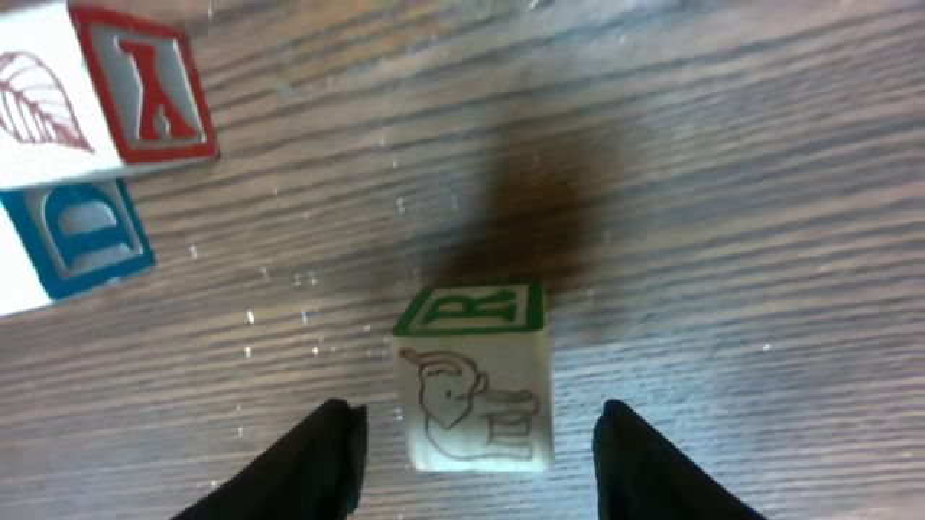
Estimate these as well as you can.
Query: Where would the pale wooden cube at pixel (75, 246) land, bottom or top, once the image is given a quarter-turn clockwise?
Result: Top
Query: Which direction, right or left as seen in the image, should the block at pixel (470, 334) be nudged to get it closer to the pale wooden cube at pixel (75, 246)?
Result: Left
